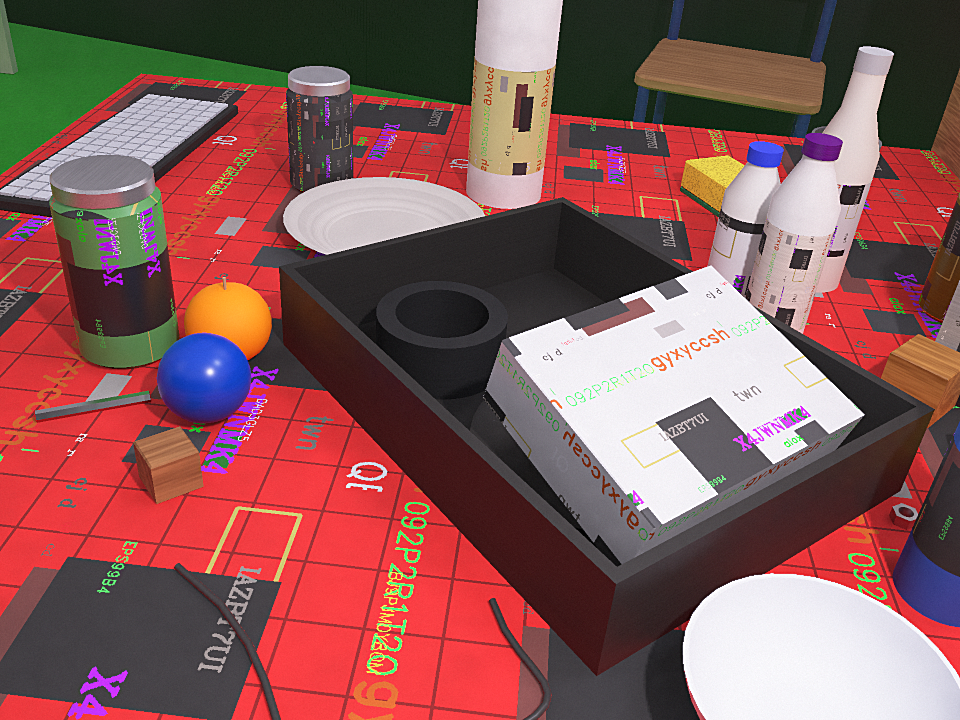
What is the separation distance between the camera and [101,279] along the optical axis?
68.9cm

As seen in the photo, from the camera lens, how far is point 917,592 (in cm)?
57.9

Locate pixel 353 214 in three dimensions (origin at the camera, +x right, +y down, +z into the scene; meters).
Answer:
(-0.137, -0.157, 1.001)

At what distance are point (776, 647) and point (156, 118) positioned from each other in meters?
0.98

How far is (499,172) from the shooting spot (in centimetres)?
102.7

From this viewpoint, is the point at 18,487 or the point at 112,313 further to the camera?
the point at 112,313

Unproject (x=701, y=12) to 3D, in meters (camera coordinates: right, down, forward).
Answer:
(0.704, -1.105, 2.945)

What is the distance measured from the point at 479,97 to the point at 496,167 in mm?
77

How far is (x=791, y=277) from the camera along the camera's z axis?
0.80 m

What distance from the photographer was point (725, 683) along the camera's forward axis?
1.690 feet

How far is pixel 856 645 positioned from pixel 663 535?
12.2cm

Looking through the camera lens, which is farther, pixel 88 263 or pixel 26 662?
pixel 88 263

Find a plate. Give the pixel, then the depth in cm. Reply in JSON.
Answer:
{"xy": [372, 212], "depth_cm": 100.9}

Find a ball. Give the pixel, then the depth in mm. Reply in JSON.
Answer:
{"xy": [204, 378], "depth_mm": 650}

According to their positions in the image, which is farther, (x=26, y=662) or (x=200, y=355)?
(x=200, y=355)

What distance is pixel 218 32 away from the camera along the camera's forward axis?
355.5cm

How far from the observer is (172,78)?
1353mm

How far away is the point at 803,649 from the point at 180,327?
0.55 m

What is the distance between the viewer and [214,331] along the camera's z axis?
717 mm
